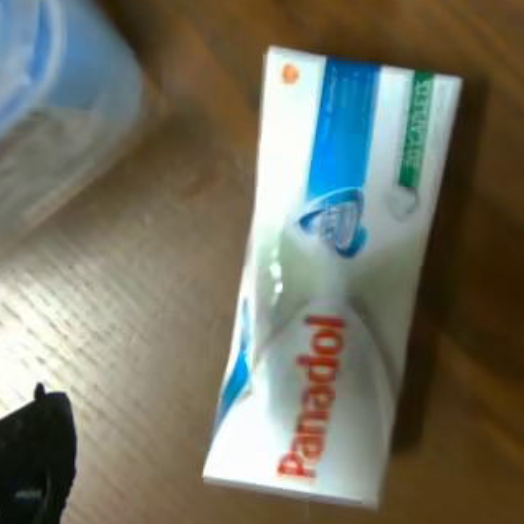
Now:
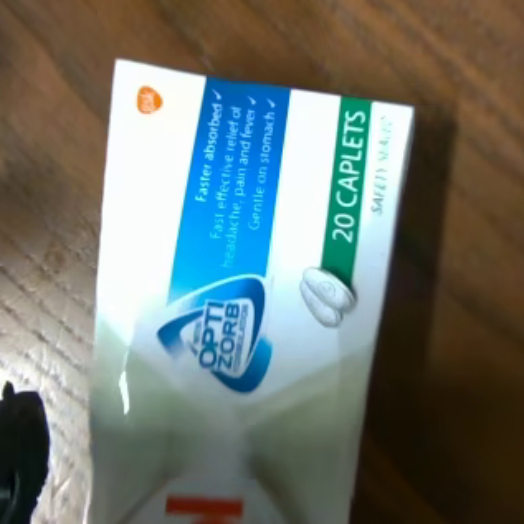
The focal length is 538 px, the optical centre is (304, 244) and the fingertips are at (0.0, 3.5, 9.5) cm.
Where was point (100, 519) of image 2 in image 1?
[264, 327]
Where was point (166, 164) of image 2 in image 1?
[301, 116]
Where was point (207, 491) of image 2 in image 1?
[326, 313]
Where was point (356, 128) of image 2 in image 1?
[423, 92]
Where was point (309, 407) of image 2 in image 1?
[387, 268]
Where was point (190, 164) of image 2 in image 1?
[317, 116]
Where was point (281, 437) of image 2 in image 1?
[369, 284]
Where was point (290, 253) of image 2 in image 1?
[378, 174]
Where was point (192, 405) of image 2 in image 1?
[318, 263]
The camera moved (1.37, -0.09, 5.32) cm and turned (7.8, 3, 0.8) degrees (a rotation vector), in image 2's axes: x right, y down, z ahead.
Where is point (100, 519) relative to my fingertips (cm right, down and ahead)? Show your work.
Match in image 1: (264, 327)
Lens distortion: small
Without the rotation = (264, 327) rotated by (-7.8, -3, -0.8) degrees = (236, 406)
Disparity in x = 236 − 100 = 136 px
Pixels from centre = 236 − 304 = -68 px
Depth = (focal length × move right − pixels from centre × move ahead) / disparity = (538 × 1.37 − (-68) × 5.32) / 136 = (737.06 − (-361.76)) / 136 = 1098.82 / 136 = 8.1 cm
Right of the camera = (x − centre x) × depth / focal length = (100 − 304) × 8.1 / 538 = -3.1 cm
Down from the camera = (y − centre y) × depth / focal length = (519 − 244) × 8.1 / 538 = 4.1 cm
From the fingertips = (right, down, depth) − fingertips = (-3.1, 4.1, 8.1) − (0.0, 3.5, 9.5) = (-3.1, 0.6, -1.4) cm
Between the fingers? maybe
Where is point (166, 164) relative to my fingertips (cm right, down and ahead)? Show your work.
Match in image 1: (301, 116)
Lens distortion: small
Without the rotation = (301, 116) rotated by (-7.8, -3, -0.8) degrees = (272, 192)
Disparity in x = 272 − 166 = 106 px
Pixels from centre = 272 − 304 = -32 px
Depth = (focal length × move right − pixels from centre × move ahead) / disparity = (538 × 1.37 − (-32) × 5.32) / 106 = (737.06 − (-170.24)) / 106 = 907.3 / 106 = 8.6 cm
Right of the camera = (x − centre x) × depth / focal length = (166 − 304) × 8.6 / 538 = -2.2 cm
Down from the camera = (y − centre y) × depth / focal length = (164 − 244) × 8.6 / 538 = -1.3 cm
From the fingertips = (right, down, depth) − fingertips = (-2.2, -1.3, 8.6) − (0.0, 3.5, 9.5) = (-2.2, -4.8, -0.9) cm
Between the fingers? no
